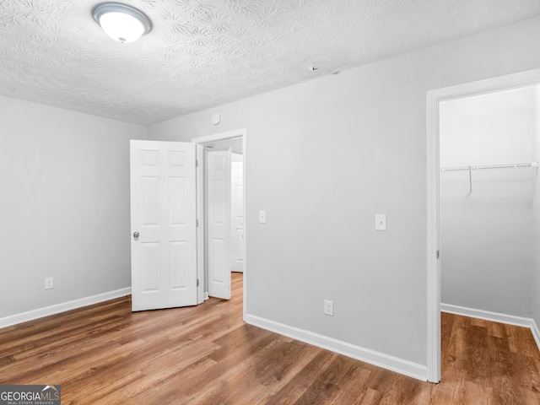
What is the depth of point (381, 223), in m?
2.400
